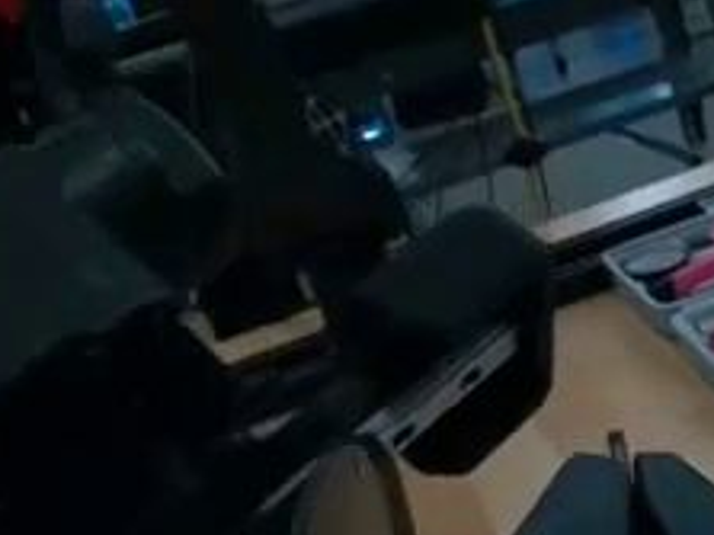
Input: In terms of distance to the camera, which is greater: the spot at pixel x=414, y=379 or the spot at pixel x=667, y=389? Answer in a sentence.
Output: The spot at pixel x=667, y=389 is further away.
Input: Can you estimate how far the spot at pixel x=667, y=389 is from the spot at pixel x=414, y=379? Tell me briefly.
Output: ~36.2 centimetres
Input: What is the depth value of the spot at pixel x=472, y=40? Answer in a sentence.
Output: Its depth is about 112.1 centimetres.
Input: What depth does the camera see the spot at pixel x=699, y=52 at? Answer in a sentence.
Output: It's about 305.3 centimetres away.
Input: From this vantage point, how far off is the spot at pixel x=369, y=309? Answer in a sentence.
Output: It's 20.7 centimetres away.
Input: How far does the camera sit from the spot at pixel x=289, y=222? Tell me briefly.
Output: Somewhere near 64.0 centimetres.
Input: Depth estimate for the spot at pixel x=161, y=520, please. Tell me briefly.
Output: 19.0 centimetres from the camera.
